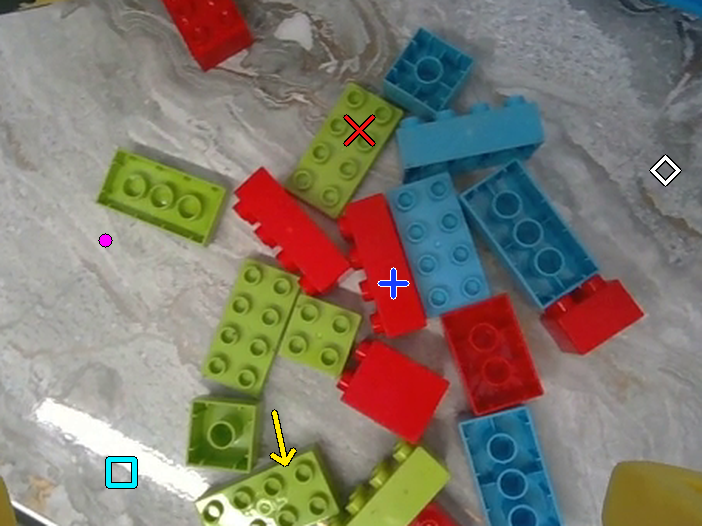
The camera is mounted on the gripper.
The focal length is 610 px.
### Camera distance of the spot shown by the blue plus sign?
27.4 cm

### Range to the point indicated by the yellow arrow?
28.1 cm

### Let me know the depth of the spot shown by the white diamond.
30.2 cm

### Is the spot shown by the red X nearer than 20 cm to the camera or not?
No

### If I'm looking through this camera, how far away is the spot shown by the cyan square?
30.4 cm

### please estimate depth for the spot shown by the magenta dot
31.6 cm

